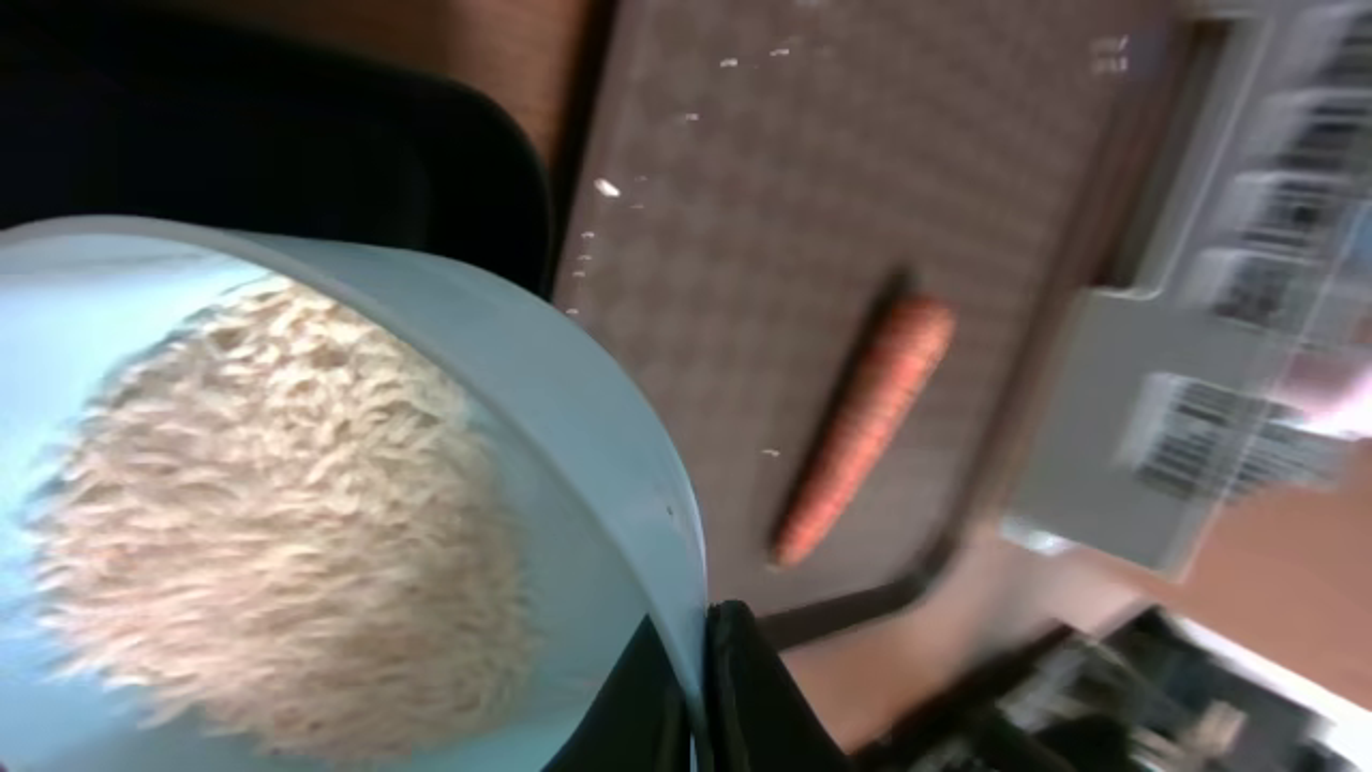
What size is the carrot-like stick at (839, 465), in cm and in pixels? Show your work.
Physical size ~ 13.0 cm
Endpoints: (783, 567), (931, 301)
Apparent size = sqrt((931 - 783)**2 + (567 - 301)**2) = 304 px
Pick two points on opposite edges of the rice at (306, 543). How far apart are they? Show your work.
Physical size ~ 7.8 cm
Endpoints: (83, 431), (533, 657)
Apparent size = sqrt((533 - 83)**2 + (657 - 431)**2) = 504 px
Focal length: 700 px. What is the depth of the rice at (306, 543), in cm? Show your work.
Depth = focal length * physical size / apparent size = 700 * 7.8 / 504 = 10.8 cm
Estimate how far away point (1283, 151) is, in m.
0.352
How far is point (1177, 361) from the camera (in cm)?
37.9
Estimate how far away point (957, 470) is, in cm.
38.9
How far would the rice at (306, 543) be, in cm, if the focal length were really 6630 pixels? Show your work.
Depth = focal length * physical size / apparent size = 6630 * 7.8 / 504 = 102.6 cm
